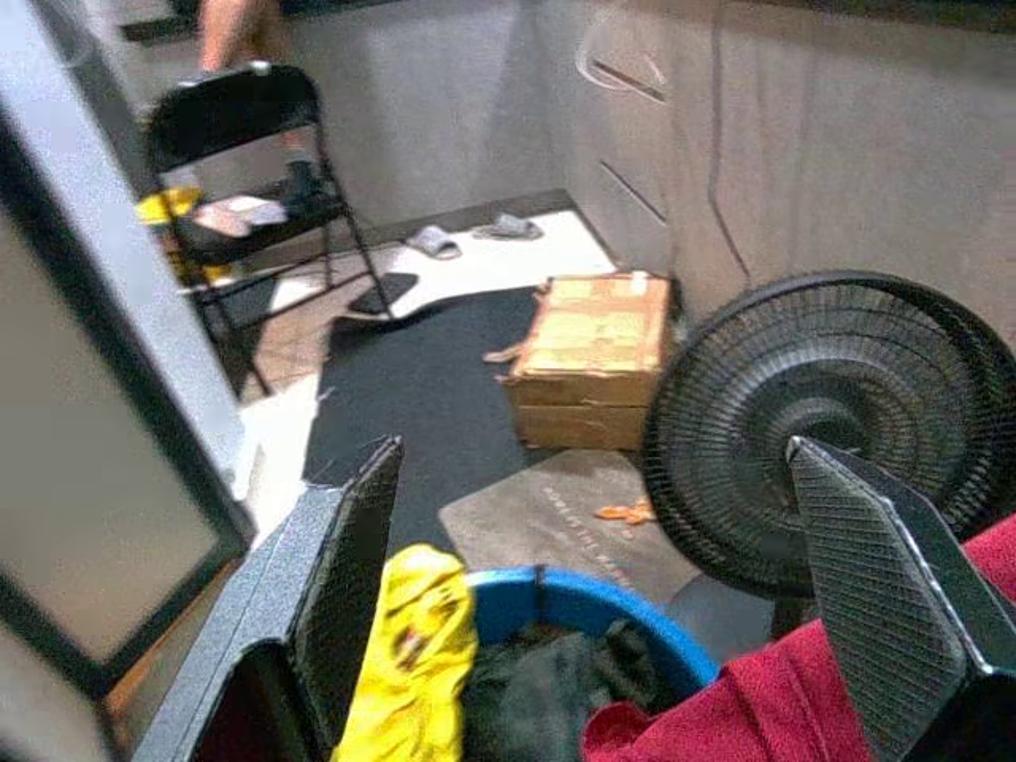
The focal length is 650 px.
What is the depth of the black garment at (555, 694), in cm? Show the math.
Physical span: about 15.6 cm
Endpoints: (463, 701), (667, 686)
Span in pixels = sqrt((667 - 463)^2 + (701 - 686)^2) = 205 px
Distance = focal length * physical span / span in pixels = 650 * 15.6 / 205 = 49.5 cm
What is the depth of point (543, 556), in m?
1.12
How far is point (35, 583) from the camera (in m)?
0.89
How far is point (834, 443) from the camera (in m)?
0.59
